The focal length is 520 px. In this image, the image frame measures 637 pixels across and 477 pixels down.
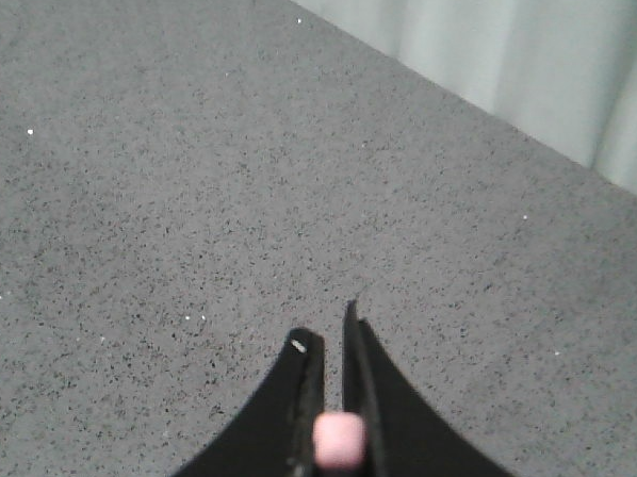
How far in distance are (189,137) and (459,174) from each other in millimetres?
264

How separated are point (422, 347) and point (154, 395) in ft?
0.608

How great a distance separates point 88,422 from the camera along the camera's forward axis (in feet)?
1.105

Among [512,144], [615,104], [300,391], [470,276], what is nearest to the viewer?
[300,391]

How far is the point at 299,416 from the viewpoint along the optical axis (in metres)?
0.080

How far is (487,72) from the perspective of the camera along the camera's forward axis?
1.761ft

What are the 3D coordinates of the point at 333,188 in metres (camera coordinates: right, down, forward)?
(0.014, -0.045, 0.478)

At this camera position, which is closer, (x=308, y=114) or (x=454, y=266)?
(x=454, y=266)

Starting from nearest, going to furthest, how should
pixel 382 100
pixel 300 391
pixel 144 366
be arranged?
pixel 300 391 → pixel 144 366 → pixel 382 100

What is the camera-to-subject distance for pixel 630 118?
0.457 m

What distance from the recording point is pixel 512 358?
377 millimetres

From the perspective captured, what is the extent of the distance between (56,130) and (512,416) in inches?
18.41

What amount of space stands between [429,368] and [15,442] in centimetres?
26.8

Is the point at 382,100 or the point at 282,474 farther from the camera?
the point at 382,100

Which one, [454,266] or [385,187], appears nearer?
[454,266]

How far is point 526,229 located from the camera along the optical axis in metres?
0.456

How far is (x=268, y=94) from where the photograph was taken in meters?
0.563

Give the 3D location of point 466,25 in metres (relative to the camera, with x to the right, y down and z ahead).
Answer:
(0.149, -0.216, 0.526)

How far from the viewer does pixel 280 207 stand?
1.509ft

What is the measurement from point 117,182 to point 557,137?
0.421 metres

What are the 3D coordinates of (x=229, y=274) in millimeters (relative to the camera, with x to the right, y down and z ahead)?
(-70, 28, 412)

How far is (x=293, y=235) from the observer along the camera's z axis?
440 millimetres

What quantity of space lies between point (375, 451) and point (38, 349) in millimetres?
359
